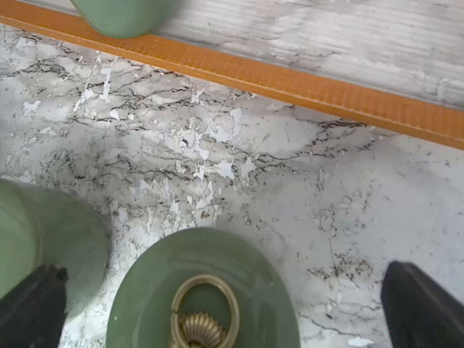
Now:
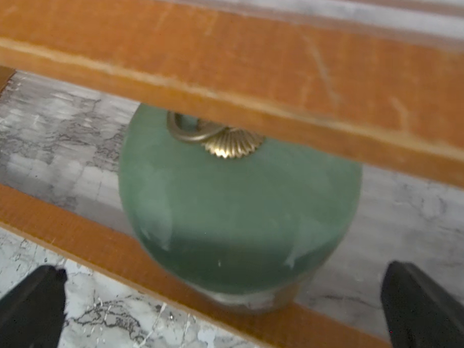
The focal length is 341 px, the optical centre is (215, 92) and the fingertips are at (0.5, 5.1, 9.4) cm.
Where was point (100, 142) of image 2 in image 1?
out of view
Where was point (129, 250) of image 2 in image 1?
[54, 17]
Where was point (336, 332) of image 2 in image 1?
[173, 45]
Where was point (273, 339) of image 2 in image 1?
[135, 49]
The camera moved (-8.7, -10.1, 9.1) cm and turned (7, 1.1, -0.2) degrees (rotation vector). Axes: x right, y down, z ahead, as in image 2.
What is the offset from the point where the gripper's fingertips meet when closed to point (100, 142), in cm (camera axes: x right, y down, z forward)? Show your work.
In image 1: out of view, so can't triangulate
Depth by eye ≈ 23.4 cm
Right of the camera ≈ -7.9 cm
Down from the camera ≈ 3.2 cm
Offset = (right, down, depth) - fingertips = (-7.9, 3.2, 23.4) - (0.5, 5.1, 9.4) = (-8.4, -1.9, 14.0) cm
Between the fingers? no
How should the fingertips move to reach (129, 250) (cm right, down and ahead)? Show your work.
In image 1: (54, 17)
Lens distortion: small, but non-square pixels can throw off triangulation
Depth by eye ≈ 18.1 cm
Right of the camera ≈ -4.6 cm
Down from the camera ≈ 7.9 cm
Offset = (right, down, depth) - fingertips = (-4.6, 7.9, 18.1) - (0.5, 5.1, 9.4) = (-5.1, 2.8, 8.7) cm
Between the fingers? no
